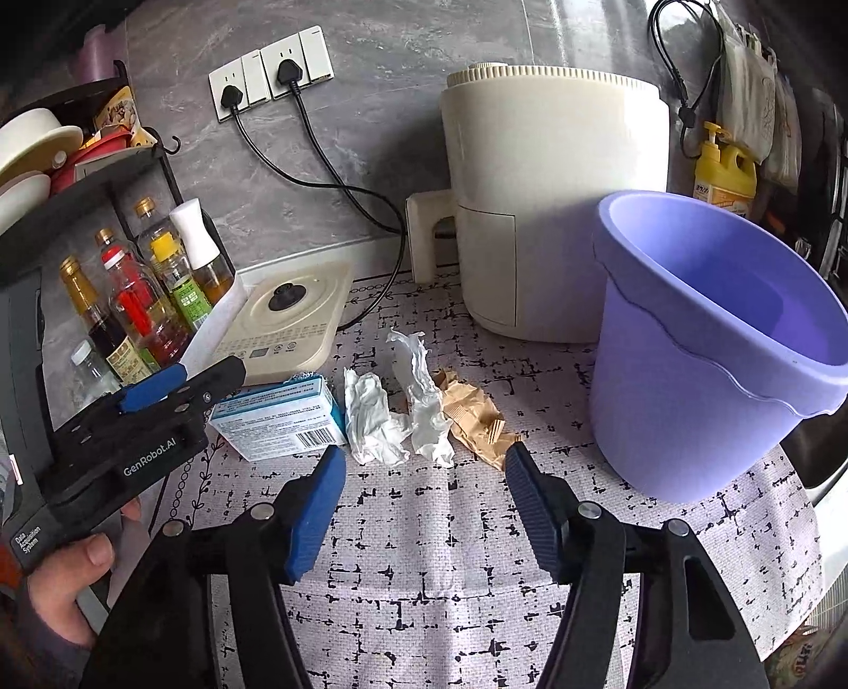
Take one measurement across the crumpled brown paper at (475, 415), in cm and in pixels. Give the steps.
Physical span ≈ 3.9 cm
Opposite edges: (453, 436), (492, 400)
Span in pixels = √((492 - 453)² + (436 - 400)²) = 53 px
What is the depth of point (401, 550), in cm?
19.7
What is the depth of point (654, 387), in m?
0.131
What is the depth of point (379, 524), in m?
0.213
